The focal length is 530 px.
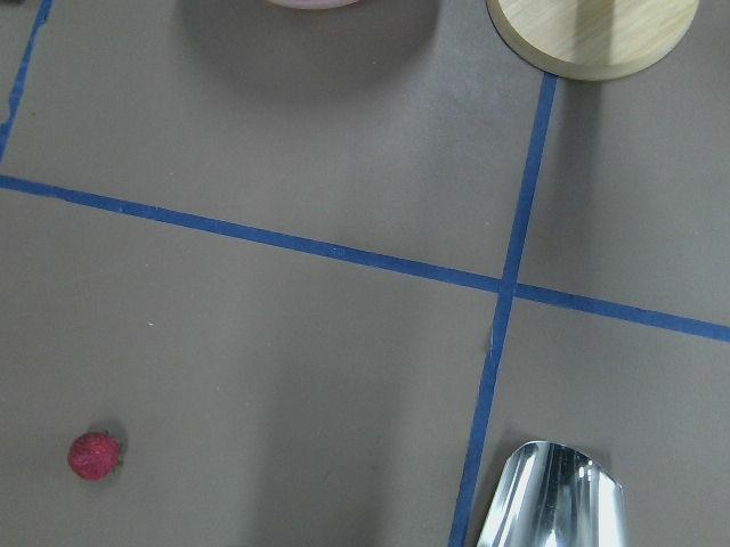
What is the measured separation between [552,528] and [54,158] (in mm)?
436

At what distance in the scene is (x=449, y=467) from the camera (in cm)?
34.8

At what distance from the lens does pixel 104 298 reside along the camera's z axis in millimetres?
384

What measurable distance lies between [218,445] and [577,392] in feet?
0.802

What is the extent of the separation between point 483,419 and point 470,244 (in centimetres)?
11.9

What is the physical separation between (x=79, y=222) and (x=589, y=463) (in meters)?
0.393

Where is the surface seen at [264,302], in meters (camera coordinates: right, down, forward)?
(-0.072, 0.022, 0.373)

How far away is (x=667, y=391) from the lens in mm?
342

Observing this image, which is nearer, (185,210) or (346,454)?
(346,454)

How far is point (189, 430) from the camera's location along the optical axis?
366 mm

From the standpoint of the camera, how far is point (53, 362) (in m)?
0.381

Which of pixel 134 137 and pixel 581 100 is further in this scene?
pixel 134 137

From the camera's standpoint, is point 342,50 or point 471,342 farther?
point 342,50

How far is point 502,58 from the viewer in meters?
0.382

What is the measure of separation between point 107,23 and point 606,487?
491 millimetres

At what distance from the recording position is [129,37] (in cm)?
41.1

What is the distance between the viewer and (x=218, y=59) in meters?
0.402

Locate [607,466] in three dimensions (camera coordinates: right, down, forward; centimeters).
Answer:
(15.5, 12.6, 33.9)

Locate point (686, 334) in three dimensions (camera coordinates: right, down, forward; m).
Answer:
(0.210, 0.041, 0.346)

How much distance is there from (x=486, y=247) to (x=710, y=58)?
207 millimetres

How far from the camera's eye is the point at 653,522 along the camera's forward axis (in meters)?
0.332
